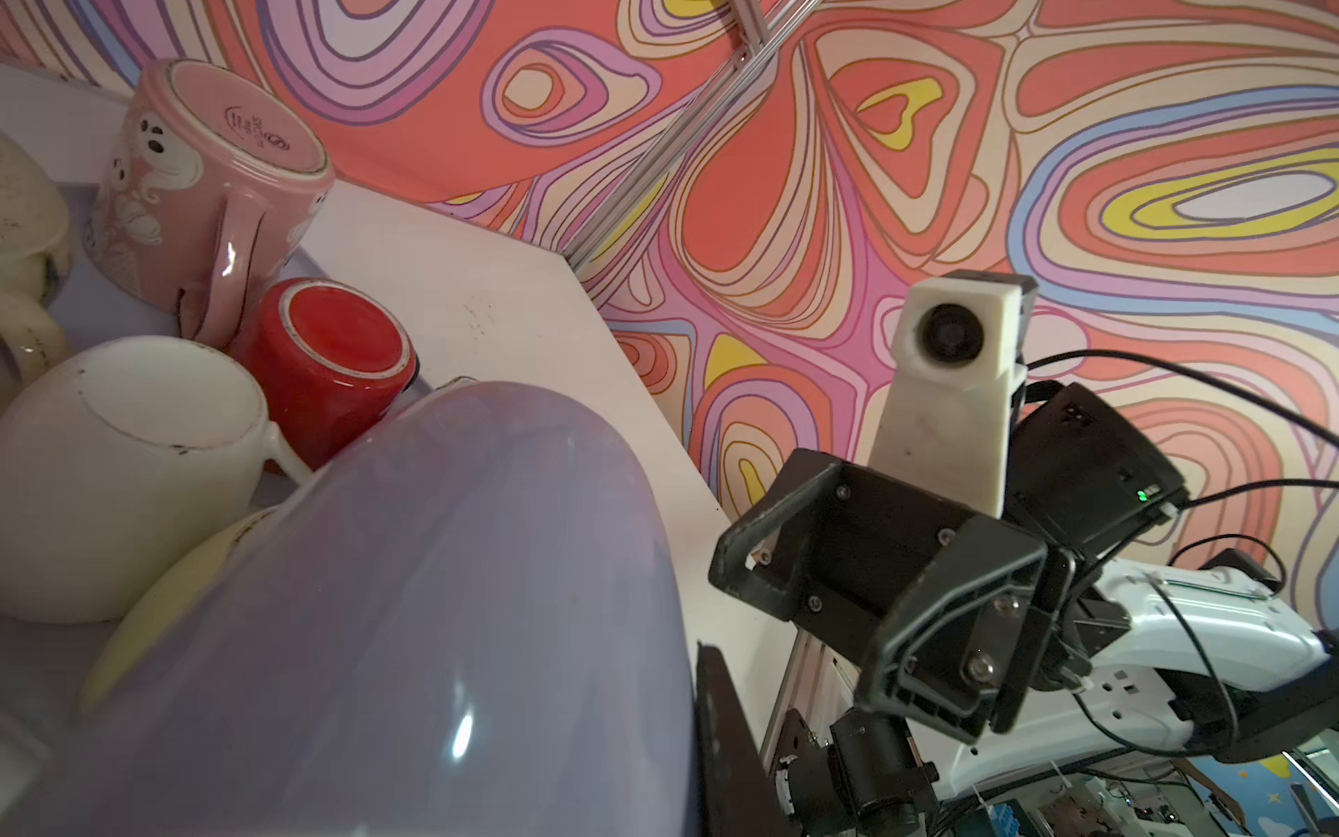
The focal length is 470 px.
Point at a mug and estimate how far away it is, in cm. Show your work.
Position in the image: (220, 172)
Opposite edges: (141, 298), (259, 88)
Span in the image = √((259 − 141)² + (298 − 88)²) = 241 px
Actual span ≈ 13.8 cm
Depth = focal length × actual span ÷ span in the image = 470 × 13.8 ÷ 241 = 26.9 cm
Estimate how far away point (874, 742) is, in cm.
41.6
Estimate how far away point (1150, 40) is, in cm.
55.0
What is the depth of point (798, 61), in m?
0.72
